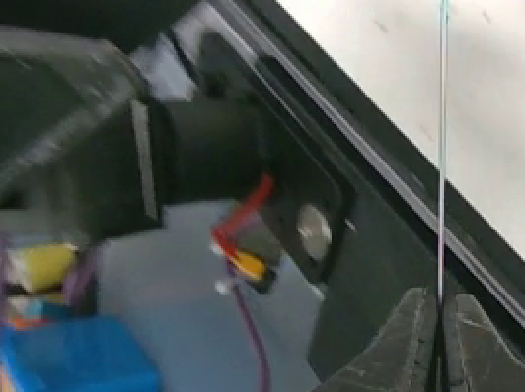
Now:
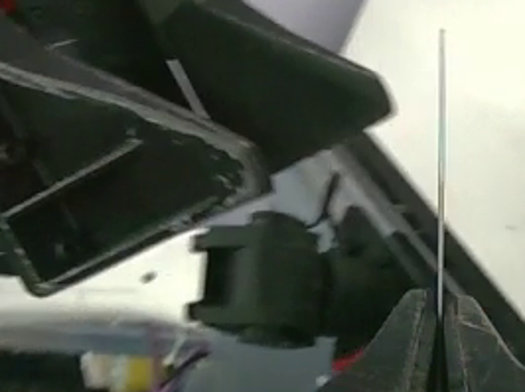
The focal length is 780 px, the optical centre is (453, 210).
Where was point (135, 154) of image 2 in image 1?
moved
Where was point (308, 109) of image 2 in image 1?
moved
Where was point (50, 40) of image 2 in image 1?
out of view
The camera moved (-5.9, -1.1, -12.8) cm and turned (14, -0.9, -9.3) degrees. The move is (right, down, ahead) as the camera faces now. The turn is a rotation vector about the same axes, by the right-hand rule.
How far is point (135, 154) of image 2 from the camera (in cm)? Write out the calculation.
In image 1: it moved, so can't triangulate
Depth by eye ≈ 19.3 cm
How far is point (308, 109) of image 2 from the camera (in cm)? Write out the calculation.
In image 1: it moved, so can't triangulate
Depth by eye ≈ 23.1 cm
